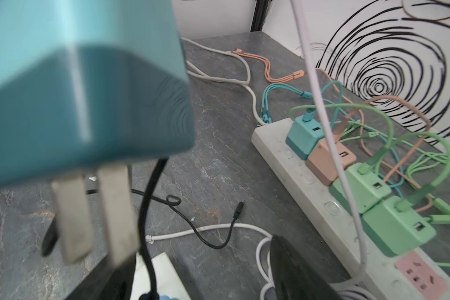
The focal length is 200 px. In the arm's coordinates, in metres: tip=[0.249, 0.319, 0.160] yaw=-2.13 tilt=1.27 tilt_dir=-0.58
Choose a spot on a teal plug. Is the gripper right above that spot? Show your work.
Teal plug: at (305, 134)
Spot straight below the gripper: (189, 298)
Error right in the picture ≈ 0.148 m
Error up in the picture ≈ 0.159 m
Picture right, in the arm's axes = (cos(yaw), sin(yaw)) = (cos(-2.13), sin(-2.13)) = (-0.531, -0.848)
Picture up, in the arm's axes = (-sin(yaw), cos(yaw)) = (0.848, -0.531)
Move = error right * picture right + error up * picture up = 0.148 * (-0.531, -0.848) + 0.159 * (0.848, -0.531) = (0.056, -0.210) m
Goal = tip + move = (0.249, 0.319) + (0.056, -0.210) = (0.305, 0.109) m
Distance to move = sqrt(0.056^2 + (-0.210)^2) = 0.217 m
Lined up (within 0.02 m)? 0.217 >= 0.02, so no
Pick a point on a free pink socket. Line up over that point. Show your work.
Free pink socket: at (430, 285)
Spot straight below the gripper: (189, 298)
Error right in the picture ≈ 0.237 m
Error up in the picture ≈ 0.009 m
Picture right, in the arm's axes = (cos(yaw), sin(yaw)) = (cos(-2.13), sin(-2.13)) = (-0.531, -0.848)
Picture up, in the arm's axes = (-sin(yaw), cos(yaw)) = (0.848, -0.531)
Move = error right * picture right + error up * picture up = 0.237 * (-0.531, -0.848) + 0.009 * (0.848, -0.531) = (-0.118, -0.206) m
Goal = tip + move = (0.249, 0.319) + (-0.118, -0.206) = (0.131, 0.113) m
Distance to move = sqrt((-0.118)^2 + (-0.206)^2) = 0.237 m
Lined up before moving (within 0.02 m)? 0.237 >= 0.02, so no
